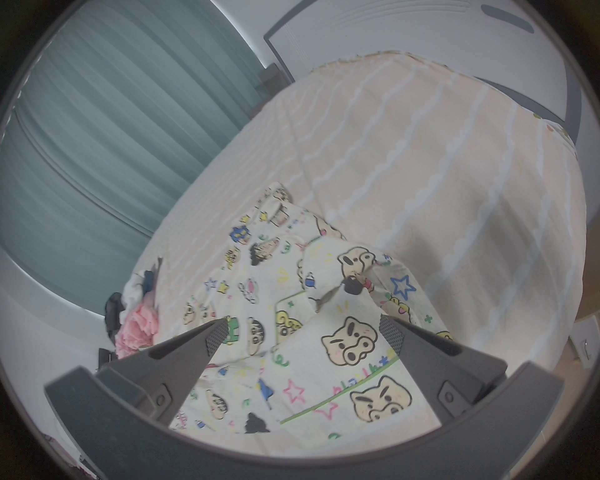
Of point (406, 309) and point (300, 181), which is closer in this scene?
point (406, 309)

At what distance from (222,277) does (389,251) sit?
0.282 meters

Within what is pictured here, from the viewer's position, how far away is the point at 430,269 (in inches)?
5.55

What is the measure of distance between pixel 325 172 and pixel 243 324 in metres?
0.290

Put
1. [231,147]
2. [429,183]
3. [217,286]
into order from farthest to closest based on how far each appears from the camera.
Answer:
1. [231,147]
2. [217,286]
3. [429,183]

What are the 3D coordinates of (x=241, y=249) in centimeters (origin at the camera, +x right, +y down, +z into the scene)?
(-10.9, 1.8, 29.3)

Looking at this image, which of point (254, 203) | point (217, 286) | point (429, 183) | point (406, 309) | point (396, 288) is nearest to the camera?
point (406, 309)

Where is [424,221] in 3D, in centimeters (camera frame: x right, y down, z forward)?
(15.0, -2.3, 16.3)

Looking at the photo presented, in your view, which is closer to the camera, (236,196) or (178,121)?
(236,196)

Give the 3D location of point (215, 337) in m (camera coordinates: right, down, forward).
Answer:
(-0.046, 0.053, 0.074)

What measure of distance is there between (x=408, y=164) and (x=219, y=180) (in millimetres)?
667

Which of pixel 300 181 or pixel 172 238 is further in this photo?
pixel 172 238

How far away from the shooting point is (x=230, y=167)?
625 millimetres

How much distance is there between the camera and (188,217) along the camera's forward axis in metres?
0.616

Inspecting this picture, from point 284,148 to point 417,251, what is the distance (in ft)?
1.336

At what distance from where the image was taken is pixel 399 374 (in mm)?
97

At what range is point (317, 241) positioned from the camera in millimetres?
201

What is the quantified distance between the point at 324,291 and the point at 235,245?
20.3 centimetres

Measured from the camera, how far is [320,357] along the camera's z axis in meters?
0.133

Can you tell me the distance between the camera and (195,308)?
271 millimetres

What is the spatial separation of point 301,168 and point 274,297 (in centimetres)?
26.6

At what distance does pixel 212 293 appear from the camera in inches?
10.95

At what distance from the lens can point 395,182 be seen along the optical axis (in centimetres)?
20.2
